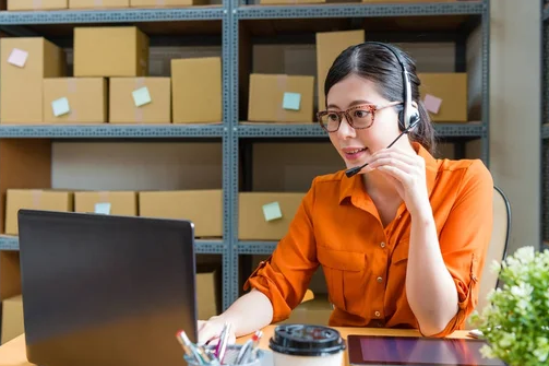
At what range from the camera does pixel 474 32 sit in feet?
8.06

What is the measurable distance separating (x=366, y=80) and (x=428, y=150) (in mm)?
317

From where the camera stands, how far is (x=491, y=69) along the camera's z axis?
250cm

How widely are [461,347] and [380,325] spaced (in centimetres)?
34

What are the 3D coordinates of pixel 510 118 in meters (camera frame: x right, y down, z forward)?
(0.99, -0.27, 2.48)

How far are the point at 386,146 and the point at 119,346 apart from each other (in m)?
0.76

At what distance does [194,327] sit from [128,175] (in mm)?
2188

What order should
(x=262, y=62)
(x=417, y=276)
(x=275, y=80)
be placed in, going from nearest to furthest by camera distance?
(x=417, y=276) < (x=275, y=80) < (x=262, y=62)

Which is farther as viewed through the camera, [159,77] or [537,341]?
[159,77]

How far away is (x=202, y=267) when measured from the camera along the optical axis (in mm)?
2488

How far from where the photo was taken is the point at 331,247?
4.55 feet

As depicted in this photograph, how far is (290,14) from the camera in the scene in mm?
2279

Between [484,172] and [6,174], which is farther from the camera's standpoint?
[6,174]

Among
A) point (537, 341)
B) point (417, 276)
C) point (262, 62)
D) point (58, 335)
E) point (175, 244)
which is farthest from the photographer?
point (262, 62)

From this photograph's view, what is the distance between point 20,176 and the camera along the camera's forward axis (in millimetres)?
2597

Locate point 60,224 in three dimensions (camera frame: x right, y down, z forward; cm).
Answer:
(-31, 6, 84)

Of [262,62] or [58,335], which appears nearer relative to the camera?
[58,335]

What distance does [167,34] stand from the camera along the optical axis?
2.71 meters

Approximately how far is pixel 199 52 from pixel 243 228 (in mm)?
945

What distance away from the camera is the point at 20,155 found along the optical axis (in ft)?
8.52

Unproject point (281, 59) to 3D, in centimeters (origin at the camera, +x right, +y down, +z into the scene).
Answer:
(3, -57, 273)

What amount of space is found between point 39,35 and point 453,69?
1.91 meters

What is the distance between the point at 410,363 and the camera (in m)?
0.94
